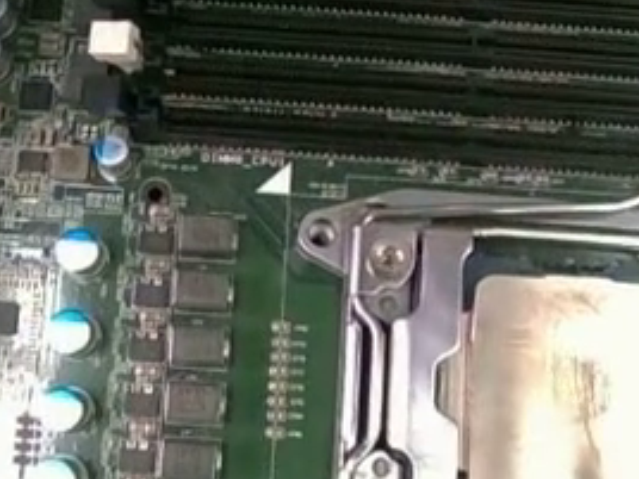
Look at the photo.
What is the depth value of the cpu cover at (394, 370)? 172 mm
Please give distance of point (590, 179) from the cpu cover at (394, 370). 54 mm
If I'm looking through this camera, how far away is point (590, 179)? 186 mm
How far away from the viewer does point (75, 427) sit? 166 mm
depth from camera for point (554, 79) 189 mm
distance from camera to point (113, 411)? 171 mm
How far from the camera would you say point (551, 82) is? 189 mm
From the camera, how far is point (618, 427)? 170 mm
